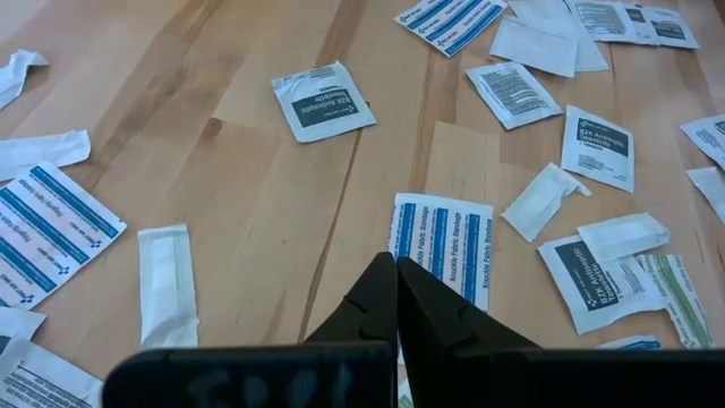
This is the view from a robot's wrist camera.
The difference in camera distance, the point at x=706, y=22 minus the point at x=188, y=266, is 17.5 cm.
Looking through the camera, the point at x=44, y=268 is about 16.0 cm away.
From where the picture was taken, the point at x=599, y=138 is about 25.0 cm away.
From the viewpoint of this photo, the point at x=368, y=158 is 21.4 cm away.
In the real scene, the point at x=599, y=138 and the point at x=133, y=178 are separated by 28.9 cm, point to point.
